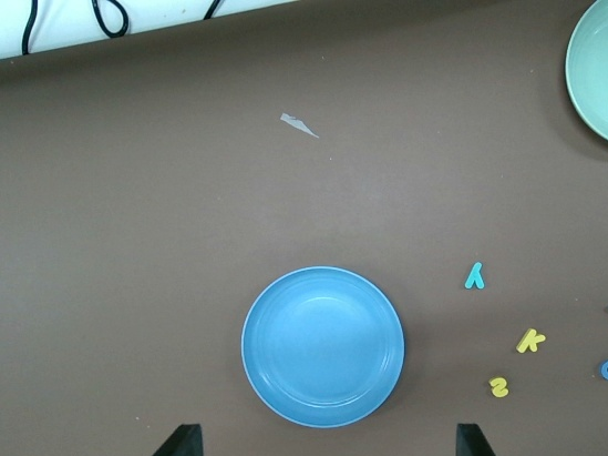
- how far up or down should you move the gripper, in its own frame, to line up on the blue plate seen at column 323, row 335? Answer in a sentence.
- Move 2.0 inches down.
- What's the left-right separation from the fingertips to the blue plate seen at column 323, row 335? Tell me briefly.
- Looks like 1.3 inches left.
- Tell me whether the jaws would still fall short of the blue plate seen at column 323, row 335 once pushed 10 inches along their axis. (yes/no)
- yes
